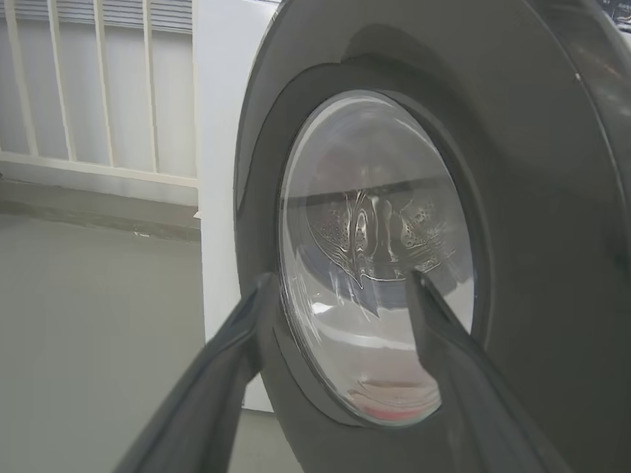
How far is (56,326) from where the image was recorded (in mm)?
916

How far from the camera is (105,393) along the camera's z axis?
2.348 ft

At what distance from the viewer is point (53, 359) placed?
2.623 ft

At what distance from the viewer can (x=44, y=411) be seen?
2.179 feet

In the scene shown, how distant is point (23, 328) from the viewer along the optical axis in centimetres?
89.9

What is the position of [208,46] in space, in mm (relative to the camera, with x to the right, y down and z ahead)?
(-142, -253, 448)

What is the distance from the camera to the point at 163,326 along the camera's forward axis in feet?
3.09

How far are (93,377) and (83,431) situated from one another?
151 millimetres

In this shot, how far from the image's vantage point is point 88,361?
800mm

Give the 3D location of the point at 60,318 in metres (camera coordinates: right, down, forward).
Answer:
(-0.731, 0.236, 0.948)

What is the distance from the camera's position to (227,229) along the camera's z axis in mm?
530

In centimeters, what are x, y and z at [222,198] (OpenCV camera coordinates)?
(-14.3, -5.7, 51.7)

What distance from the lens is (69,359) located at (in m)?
0.81
